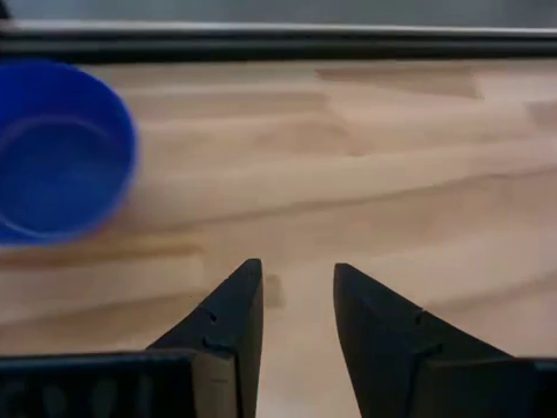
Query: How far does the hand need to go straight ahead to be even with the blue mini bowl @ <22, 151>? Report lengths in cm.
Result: 16.3 centimetres
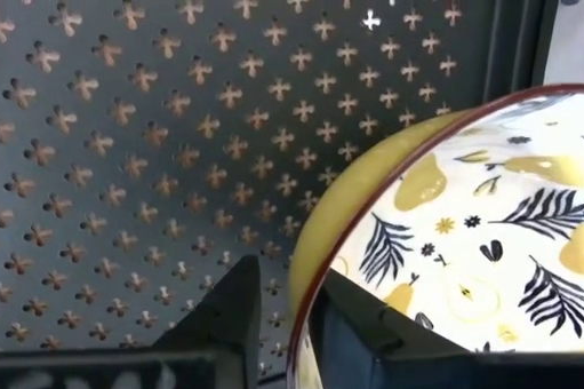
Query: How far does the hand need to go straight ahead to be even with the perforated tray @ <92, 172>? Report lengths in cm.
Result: 1.1 centimetres
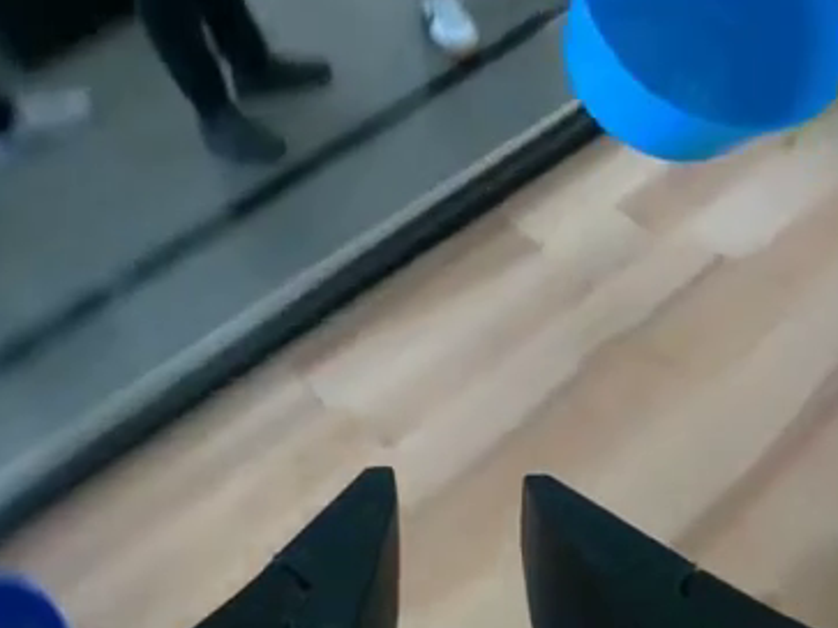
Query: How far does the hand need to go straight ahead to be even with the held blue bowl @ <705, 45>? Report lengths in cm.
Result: 26.2 centimetres
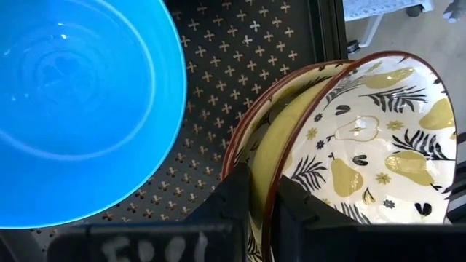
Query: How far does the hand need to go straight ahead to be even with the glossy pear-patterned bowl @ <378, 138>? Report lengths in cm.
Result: 2.8 centimetres
